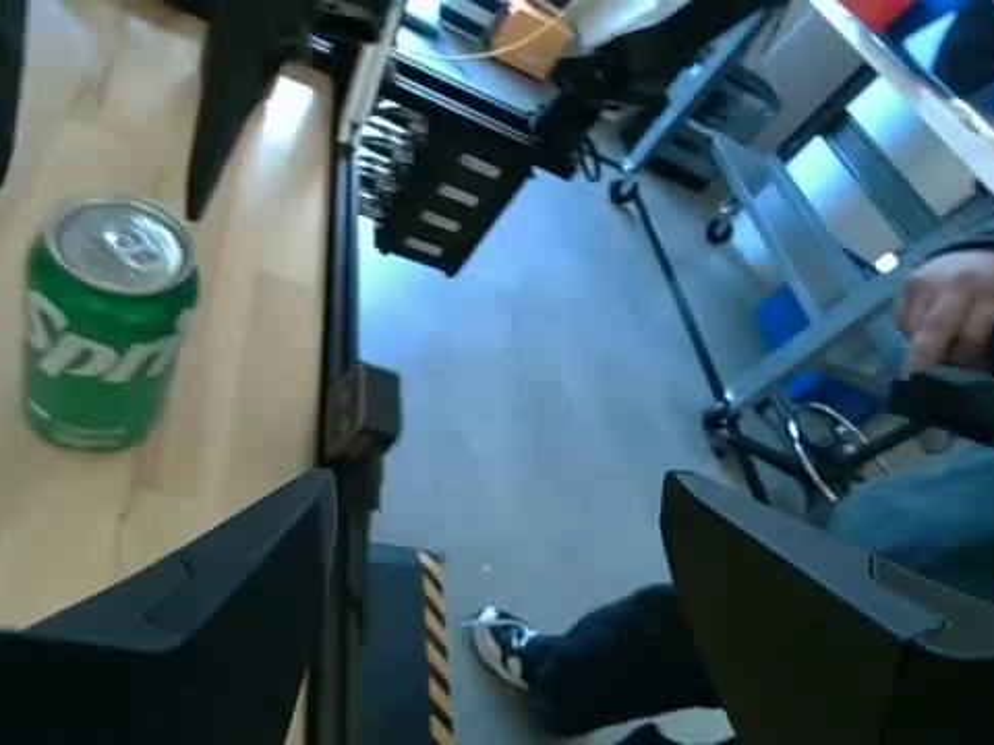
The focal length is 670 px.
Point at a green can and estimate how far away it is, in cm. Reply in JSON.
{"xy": [112, 278], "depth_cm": 24.7}
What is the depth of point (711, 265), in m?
2.97
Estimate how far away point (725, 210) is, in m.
3.26
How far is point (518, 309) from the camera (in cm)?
206.1
